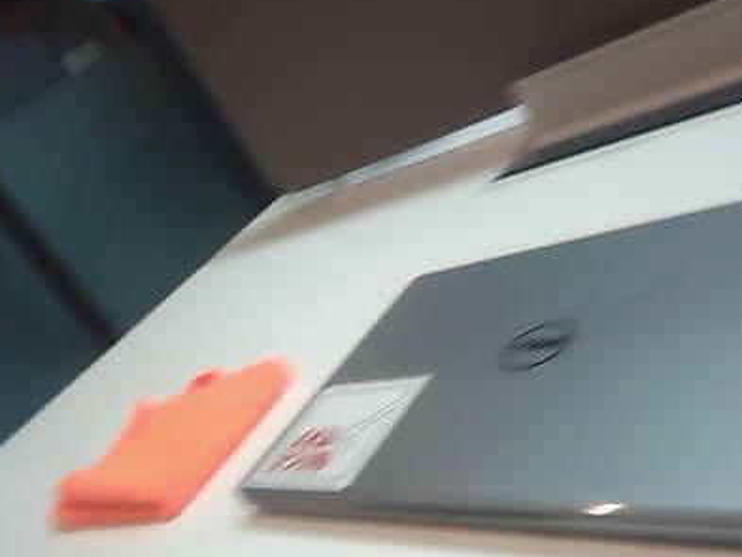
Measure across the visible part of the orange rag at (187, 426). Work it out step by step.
Physical span ≈ 16.7 cm
Edges: (92, 525), (246, 367)
Span in pixels = √((246 − 92)² + (525 − 367)²) = 221 px
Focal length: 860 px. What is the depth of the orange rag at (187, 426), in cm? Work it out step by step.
Depth = focal length × physical span ÷ span in pixels = 860 × 16.7 ÷ 221 = 65.0 cm
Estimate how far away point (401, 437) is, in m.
0.446
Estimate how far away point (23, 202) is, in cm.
314.1
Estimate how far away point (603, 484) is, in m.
0.333
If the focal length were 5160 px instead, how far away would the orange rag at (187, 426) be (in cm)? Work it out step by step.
Depth = focal length × physical span ÷ span in pixels = 5160 × 16.7 ÷ 221 = 389.9 cm
